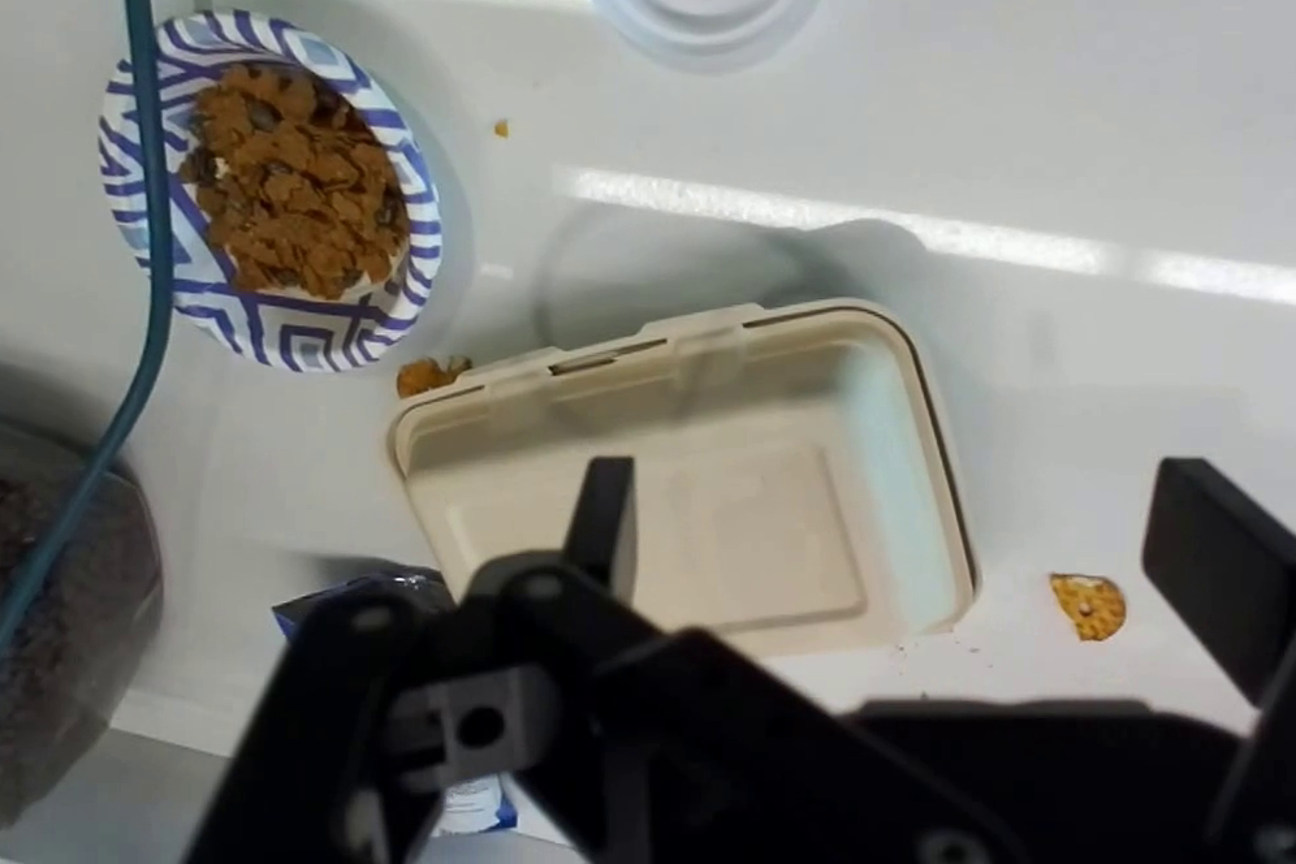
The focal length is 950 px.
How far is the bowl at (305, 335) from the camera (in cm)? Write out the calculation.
Physical size ~ 14.3 cm
Edge pixels: (290, 25), (316, 372)
Size in the image = sqrt((316 - 290)**2 + (372 - 25)**2) = 348 px
Distance = focal length * physical size / size in the image = 950 * 14.3 / 348 = 39.0 cm
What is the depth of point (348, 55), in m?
0.387
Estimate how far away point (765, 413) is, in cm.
33.9
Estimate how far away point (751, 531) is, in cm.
36.3
